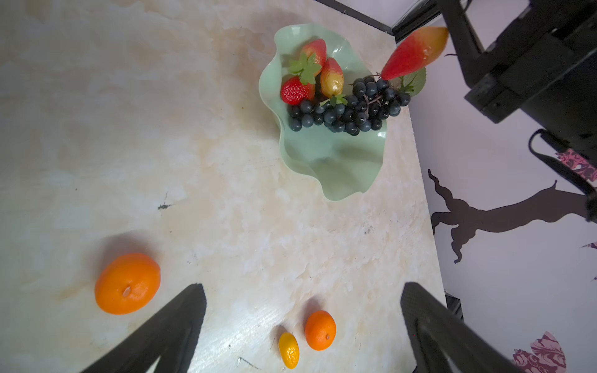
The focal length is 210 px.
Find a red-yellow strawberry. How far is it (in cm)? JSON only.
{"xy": [332, 75], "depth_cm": 27.4}
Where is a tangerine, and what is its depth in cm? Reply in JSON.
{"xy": [127, 285], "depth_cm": 16.2}
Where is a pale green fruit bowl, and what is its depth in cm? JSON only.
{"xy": [340, 158], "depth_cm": 34.6}
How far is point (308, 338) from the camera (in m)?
0.272
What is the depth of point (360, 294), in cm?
35.9
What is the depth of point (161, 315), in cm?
7.3
